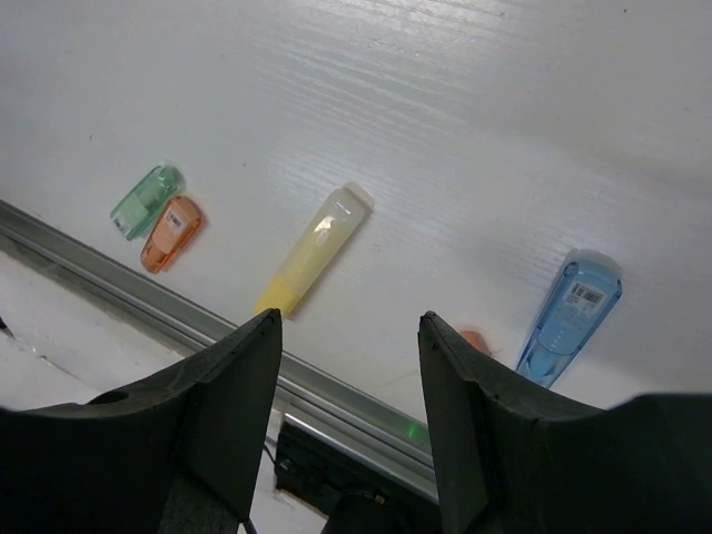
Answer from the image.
the orange marker at [179, 223] forward distance from tips along the gripper's pointing direction (cm) ... 13.8
axial distance tip to the yellow marker at [347, 206] (cm) ... 10.6
end effector tip to the blue marker at [586, 288] distance (cm) ... 12.2
the orange marker at [179, 223] lateral offset from jaws (cm; use signs: + is right) ... -12.7
fingertip-to-yellow marker at [347, 206] lateral offset (cm; use signs: + is right) ... -0.5
